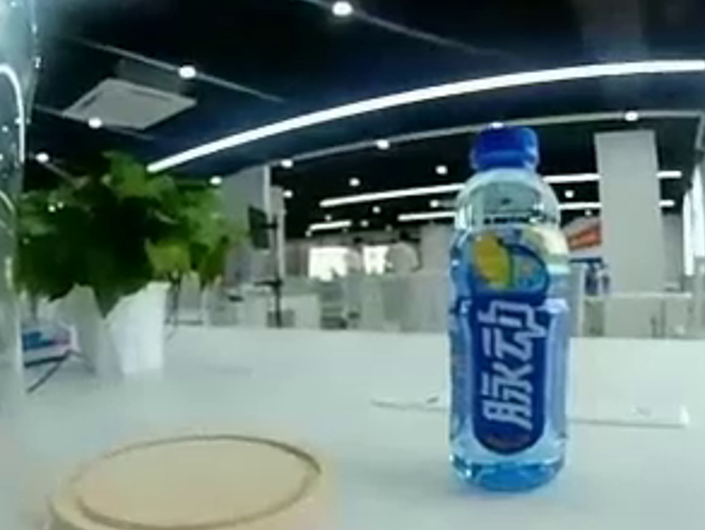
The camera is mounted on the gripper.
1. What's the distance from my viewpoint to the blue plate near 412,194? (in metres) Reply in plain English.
This photo doesn't show any blue plate.
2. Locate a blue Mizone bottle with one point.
511,355
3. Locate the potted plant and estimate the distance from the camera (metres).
116,242, 0.624 meters
